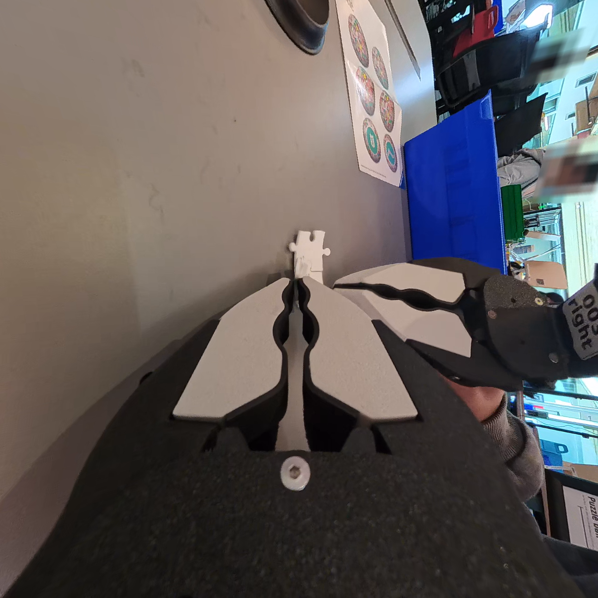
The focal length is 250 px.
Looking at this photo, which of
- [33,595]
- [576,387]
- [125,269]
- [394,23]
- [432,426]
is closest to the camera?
[33,595]

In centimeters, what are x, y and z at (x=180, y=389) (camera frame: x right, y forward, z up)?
(-3.3, 6.9, -2.5)

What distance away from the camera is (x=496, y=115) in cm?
269.8

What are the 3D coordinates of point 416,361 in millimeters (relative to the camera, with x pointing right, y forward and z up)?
(36, 78, -19)

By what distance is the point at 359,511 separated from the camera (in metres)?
0.044

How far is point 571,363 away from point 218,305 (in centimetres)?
21.8

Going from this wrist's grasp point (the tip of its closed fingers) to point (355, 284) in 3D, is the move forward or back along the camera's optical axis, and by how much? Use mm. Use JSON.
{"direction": "forward", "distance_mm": 26}

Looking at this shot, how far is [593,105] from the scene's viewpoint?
4.283m

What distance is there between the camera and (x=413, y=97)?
1.411ft

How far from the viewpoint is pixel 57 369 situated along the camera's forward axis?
77mm

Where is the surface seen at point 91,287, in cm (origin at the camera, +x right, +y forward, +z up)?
(-7.0, 8.5, 0.4)

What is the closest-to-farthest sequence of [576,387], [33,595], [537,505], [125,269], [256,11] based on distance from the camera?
[33,595]
[125,269]
[256,11]
[537,505]
[576,387]

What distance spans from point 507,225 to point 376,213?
1521 millimetres

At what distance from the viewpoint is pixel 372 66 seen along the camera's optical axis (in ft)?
0.966

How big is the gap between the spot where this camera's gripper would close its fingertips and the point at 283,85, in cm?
13.6

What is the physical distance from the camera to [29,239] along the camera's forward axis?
0.244 feet

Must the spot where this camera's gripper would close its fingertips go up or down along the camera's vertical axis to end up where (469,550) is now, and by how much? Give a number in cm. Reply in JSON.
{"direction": "down", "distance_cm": 5.0}

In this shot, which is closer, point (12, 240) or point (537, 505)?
point (12, 240)

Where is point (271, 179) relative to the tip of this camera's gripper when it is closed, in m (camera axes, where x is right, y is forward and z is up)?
(-0.015, 0.011, 0.063)

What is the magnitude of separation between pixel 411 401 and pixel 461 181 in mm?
350

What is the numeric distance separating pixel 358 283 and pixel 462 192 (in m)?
0.252

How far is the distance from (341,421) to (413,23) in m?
0.705

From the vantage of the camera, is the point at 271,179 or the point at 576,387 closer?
the point at 271,179

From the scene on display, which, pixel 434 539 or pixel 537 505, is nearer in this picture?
pixel 434 539

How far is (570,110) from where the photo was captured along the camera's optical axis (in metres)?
4.337

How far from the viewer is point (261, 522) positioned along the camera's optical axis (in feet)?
0.140

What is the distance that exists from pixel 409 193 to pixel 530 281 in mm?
2327
